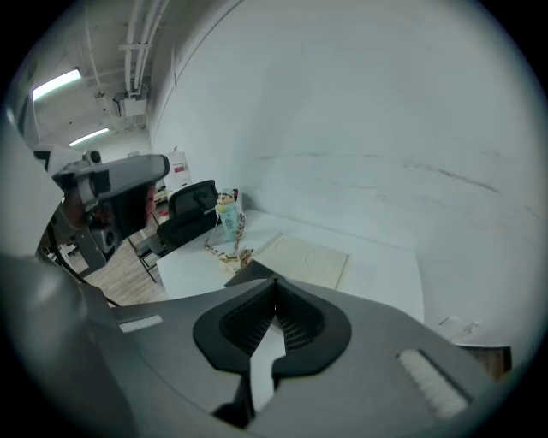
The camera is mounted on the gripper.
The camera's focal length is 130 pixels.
Of the surface at (334, 180) and the surface at (198, 229), nearest the camera position is the surface at (334, 180).
Of the surface at (372, 115) and the surface at (292, 165), nearest the camera position is the surface at (372, 115).
Of the surface at (198, 177) and the surface at (265, 126), nearest the camera position is the surface at (265, 126).
The actual distance between the surface at (292, 165) and the surface at (265, 126) is close to 0.23 metres.
Going straight from the surface at (372, 115) to the surface at (198, 177) covers 1.46 metres.
The photo places the surface at (246, 148) at a depth of 0.65 metres.
A string stretched from the surface at (198, 229) to the surface at (246, 148) would measure 0.50 metres.
